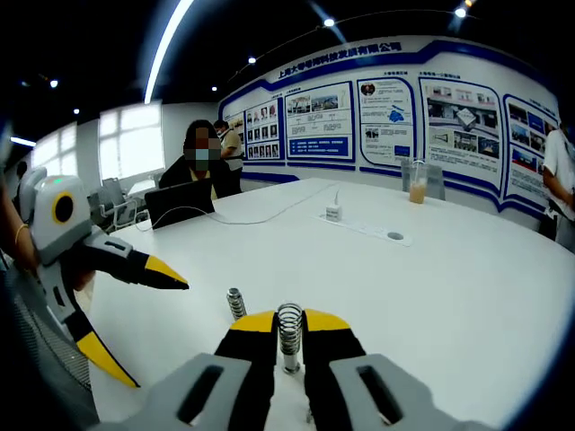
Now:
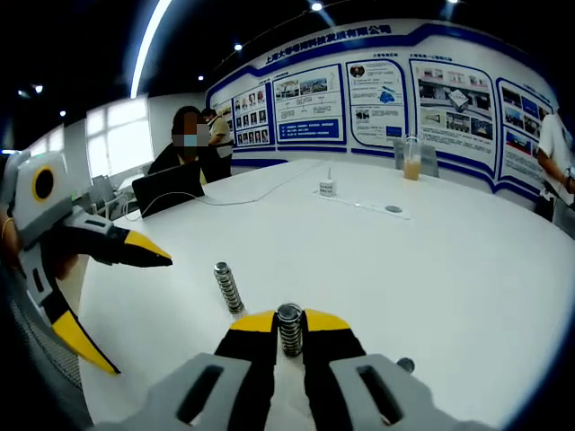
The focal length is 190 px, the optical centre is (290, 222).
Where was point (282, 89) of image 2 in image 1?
[294, 104]
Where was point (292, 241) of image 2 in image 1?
[297, 266]
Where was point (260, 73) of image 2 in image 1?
[273, 87]
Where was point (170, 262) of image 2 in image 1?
[186, 286]
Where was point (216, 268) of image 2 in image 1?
[229, 293]
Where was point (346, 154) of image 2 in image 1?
[354, 173]
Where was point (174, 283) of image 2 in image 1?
[186, 299]
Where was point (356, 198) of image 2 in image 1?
[360, 224]
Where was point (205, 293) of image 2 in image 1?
[215, 310]
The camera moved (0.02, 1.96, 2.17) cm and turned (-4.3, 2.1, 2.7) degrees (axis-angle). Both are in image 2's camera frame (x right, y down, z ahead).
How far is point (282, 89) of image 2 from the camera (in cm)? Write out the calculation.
Same point in image 1: (294, 104)
Lens distortion: too large to triangulate
Depth ≈ 232.7 cm
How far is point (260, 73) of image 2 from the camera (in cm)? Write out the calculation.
Same point in image 1: (273, 87)
Lens distortion: too large to triangulate
Depth ≈ 241.8 cm
